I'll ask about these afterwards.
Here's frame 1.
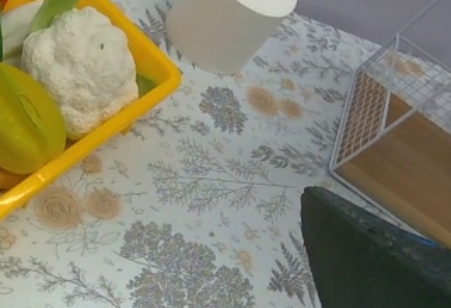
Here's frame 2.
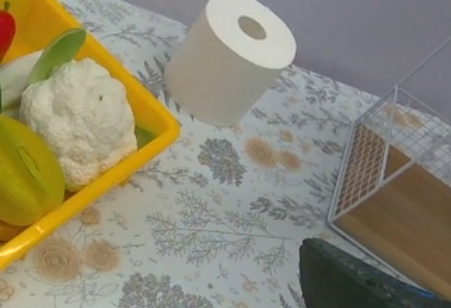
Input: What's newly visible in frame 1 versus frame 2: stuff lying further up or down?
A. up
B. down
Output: B. down
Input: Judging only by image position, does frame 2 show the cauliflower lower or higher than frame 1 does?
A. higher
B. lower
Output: B. lower
